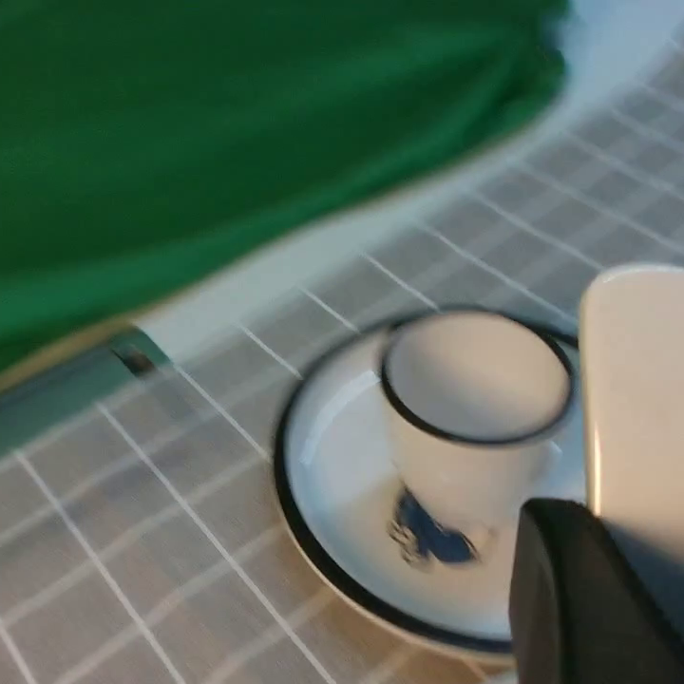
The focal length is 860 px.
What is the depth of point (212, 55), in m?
0.466
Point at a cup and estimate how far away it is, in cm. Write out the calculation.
Location: (474, 373)
Edge pixels: (473, 309), (487, 537)
Size in the image = sqrt((487 - 473)^2 + (537 - 309)^2) = 228 px
True size: about 9.9 cm
Distance = focal length * true size / size in the image = 860 * 9.9 / 228 = 37.3 cm
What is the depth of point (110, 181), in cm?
46.2
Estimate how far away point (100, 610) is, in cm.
36.9
